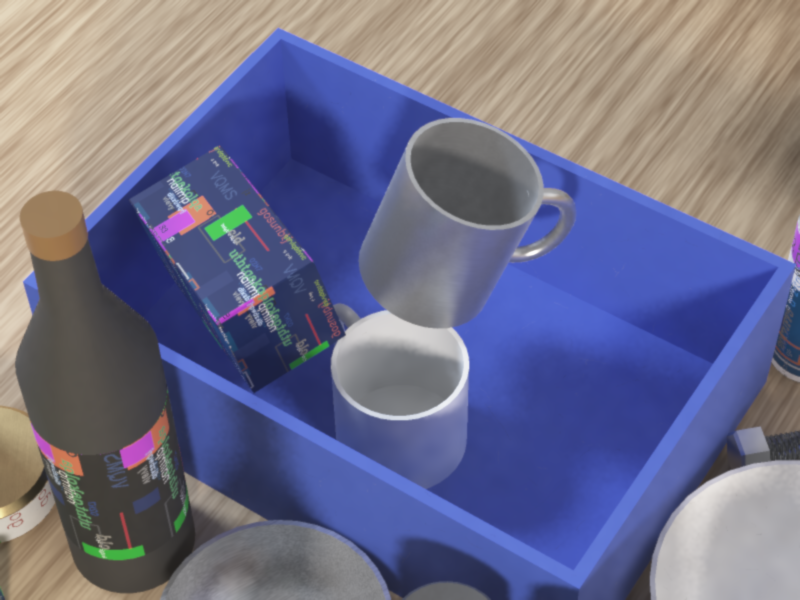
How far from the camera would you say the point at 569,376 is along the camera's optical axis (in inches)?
45.37

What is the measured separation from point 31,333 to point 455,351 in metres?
0.28

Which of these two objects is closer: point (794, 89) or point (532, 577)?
point (532, 577)

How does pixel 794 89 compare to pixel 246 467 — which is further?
pixel 794 89

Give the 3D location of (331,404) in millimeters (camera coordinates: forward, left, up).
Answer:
(1141, 44, -67)

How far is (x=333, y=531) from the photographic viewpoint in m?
1.05

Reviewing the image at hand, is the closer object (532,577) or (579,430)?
(532,577)

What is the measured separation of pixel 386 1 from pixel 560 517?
48.1 cm

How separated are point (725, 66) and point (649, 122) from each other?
0.08 m

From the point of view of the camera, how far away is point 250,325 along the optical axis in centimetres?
102.6

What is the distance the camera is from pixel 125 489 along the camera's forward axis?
3.198ft

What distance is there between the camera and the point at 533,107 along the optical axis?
1.31 meters

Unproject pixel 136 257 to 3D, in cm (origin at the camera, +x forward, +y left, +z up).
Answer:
(114.5, 17.0, 2.7)

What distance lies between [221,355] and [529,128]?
295 millimetres

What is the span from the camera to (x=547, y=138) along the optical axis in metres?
1.29

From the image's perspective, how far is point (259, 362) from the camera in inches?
41.30

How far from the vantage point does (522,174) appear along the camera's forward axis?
1056 millimetres

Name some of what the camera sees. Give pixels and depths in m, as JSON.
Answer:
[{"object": "bottle", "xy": [100, 411], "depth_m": 0.916}, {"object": "box", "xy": [239, 268], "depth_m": 1.031}]
